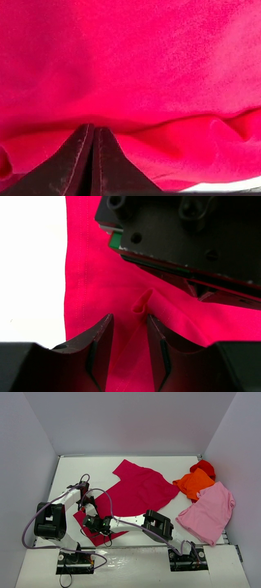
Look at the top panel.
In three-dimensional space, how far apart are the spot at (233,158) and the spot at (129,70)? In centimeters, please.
11.7 cm
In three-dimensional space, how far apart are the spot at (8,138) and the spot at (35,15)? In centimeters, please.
7.3 cm
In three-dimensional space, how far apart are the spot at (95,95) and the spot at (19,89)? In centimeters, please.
3.5 cm
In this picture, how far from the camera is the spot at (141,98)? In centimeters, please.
18.6 cm
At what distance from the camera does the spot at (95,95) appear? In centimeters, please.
17.1 cm
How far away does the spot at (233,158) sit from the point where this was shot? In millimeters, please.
247 mm
